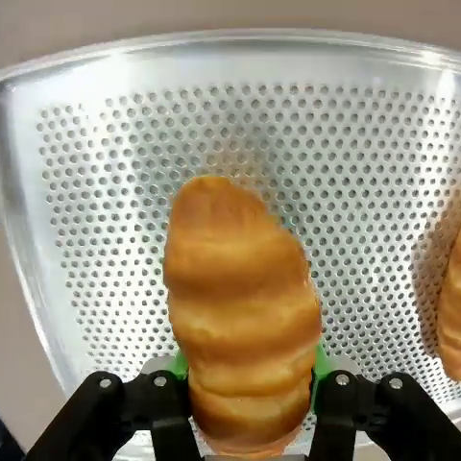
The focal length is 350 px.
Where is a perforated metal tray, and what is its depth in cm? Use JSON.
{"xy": [368, 138], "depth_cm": 17.6}
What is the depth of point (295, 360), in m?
0.100
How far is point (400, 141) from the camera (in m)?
0.177
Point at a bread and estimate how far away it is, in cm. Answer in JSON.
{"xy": [244, 309], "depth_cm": 9.8}
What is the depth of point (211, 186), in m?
0.107
